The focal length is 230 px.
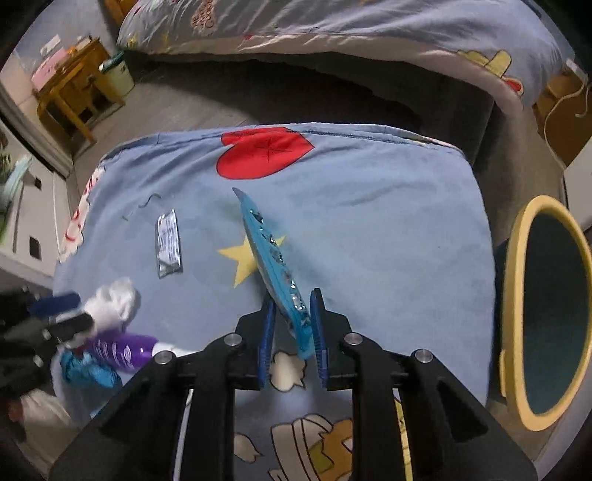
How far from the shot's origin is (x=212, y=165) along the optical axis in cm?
20.3

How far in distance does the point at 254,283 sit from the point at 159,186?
0.490ft

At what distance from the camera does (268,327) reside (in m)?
0.09

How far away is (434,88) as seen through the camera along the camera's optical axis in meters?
0.26

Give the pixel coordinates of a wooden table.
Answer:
(70,85)

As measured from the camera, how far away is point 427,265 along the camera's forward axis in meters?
0.15

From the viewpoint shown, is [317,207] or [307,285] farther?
[317,207]

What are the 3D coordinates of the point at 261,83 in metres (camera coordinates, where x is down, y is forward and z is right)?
(-0.541, 0.634, -0.107)

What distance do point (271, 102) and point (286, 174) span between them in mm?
535

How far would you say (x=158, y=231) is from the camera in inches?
7.51

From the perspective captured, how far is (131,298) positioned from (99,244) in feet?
0.31

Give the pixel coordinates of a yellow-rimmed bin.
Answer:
[547, 307]

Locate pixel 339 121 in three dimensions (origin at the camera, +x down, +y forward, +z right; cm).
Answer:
(-31.6, 52.8, 12.0)

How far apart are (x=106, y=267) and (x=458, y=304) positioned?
1.101 feet

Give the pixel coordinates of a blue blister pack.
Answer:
(273,259)

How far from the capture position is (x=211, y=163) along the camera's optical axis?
203 millimetres

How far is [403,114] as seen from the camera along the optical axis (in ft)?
1.67

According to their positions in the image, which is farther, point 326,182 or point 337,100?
point 337,100

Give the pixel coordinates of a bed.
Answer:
[333,26]

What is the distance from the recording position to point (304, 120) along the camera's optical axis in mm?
541

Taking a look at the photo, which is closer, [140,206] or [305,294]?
[305,294]
